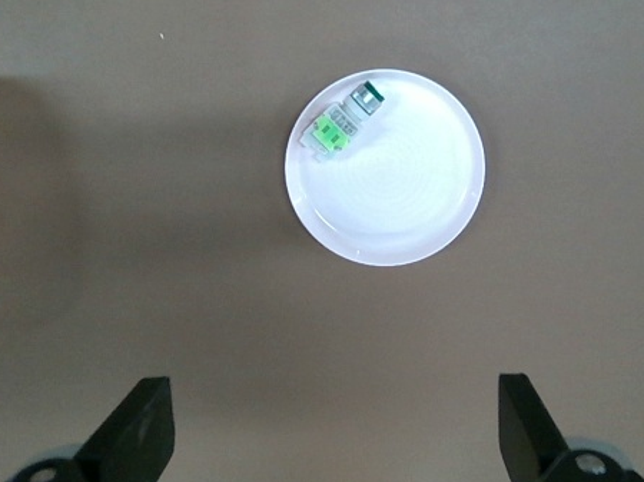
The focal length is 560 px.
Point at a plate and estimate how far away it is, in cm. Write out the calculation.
Location: (392, 199)
Edge pixels: (285, 167), (484, 167)
Apparent size = 484 - 285 = 199 px
True size ≈ 18.5 cm
Depth = focal length × true size / apparent size = 560 × 18.5 / 199 = 52.1 cm
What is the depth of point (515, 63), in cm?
50.5
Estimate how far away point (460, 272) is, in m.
0.546
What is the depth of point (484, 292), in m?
0.549
